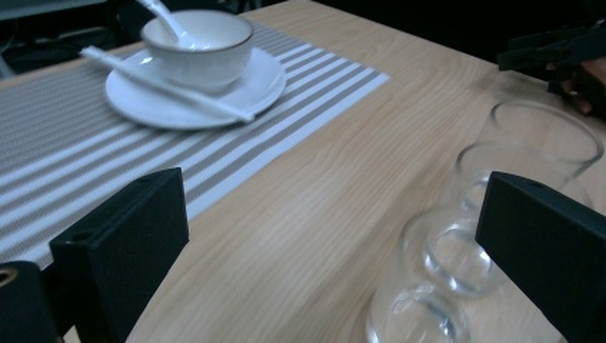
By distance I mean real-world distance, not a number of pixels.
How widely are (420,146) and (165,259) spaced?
12.03 inches

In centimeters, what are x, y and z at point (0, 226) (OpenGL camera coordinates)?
(-22.2, -4.0, -22.6)

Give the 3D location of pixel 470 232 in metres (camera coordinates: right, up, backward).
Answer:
(0.137, -0.049, -0.252)

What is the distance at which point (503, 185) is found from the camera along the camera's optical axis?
84 mm

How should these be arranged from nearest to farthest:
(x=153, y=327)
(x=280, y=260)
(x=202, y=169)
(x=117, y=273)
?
1. (x=117, y=273)
2. (x=153, y=327)
3. (x=280, y=260)
4. (x=202, y=169)

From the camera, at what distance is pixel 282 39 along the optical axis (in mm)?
509

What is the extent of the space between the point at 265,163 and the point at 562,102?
1.401 feet

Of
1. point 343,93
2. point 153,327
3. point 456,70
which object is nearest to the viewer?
point 153,327

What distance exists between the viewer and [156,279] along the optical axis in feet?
0.250

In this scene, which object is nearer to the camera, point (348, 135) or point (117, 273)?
point (117, 273)

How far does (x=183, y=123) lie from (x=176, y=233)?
0.817ft

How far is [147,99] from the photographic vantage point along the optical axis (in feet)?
1.129

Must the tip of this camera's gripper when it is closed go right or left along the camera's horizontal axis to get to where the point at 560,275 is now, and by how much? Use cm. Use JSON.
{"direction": "right", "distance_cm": 4.7}

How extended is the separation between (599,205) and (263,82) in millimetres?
372

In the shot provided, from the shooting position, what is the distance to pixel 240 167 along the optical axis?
0.288 metres

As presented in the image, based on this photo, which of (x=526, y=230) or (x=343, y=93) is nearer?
(x=526, y=230)

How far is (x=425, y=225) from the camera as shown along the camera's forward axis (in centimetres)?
25.5

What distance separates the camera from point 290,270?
0.720 ft

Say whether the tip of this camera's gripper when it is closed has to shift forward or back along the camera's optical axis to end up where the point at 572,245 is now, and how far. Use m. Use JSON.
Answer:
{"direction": "back", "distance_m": 0.048}

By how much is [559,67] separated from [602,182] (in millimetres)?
168

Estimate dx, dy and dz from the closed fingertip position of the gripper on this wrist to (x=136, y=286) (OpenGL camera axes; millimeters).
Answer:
(-46, -18, 46)

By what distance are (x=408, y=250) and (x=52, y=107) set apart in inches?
15.12

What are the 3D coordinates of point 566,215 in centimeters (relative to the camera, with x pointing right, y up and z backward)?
(5.7, -0.9, -6.7)

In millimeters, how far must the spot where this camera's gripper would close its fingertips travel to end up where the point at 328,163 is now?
190

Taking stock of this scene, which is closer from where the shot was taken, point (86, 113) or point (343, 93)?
point (86, 113)

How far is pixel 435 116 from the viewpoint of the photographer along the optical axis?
1.244ft

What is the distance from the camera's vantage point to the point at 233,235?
23.7 centimetres
